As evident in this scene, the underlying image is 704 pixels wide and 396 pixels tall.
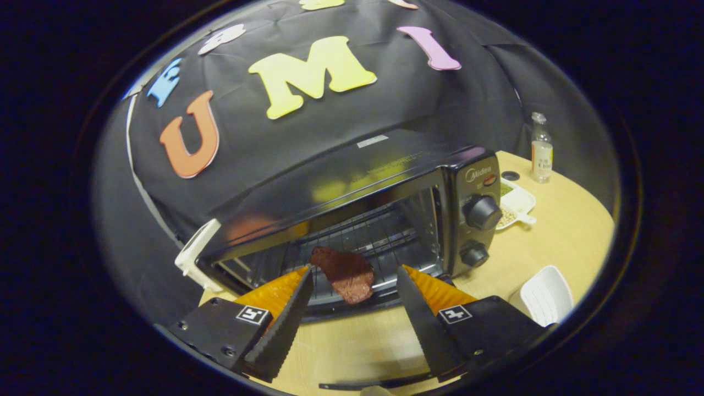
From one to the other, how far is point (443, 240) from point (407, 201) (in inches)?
3.87

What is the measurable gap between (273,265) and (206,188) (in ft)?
1.542

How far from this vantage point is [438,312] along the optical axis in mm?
68

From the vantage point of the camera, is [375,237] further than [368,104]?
No

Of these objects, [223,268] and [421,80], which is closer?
[223,268]

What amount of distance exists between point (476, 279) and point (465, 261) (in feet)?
0.240

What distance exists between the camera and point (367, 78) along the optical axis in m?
0.423

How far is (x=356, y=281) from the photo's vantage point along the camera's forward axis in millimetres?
189

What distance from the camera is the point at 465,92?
0.454m

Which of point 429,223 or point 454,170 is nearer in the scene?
point 454,170

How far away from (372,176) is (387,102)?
18.21 inches

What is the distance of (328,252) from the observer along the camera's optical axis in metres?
0.244

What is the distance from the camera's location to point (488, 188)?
11.7 centimetres

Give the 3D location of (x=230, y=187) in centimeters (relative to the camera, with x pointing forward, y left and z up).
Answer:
(47.5, 41.8, 4.9)

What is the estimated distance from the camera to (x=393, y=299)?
0.191 m

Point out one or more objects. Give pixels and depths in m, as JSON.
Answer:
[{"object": "meat", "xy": [345, 273], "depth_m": 0.202}, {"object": "open oven", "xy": [363, 220], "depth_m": 0.353}]

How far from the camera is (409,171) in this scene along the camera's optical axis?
0.124 metres

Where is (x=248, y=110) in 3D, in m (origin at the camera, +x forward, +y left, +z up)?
(0.405, 0.342, 0.324)
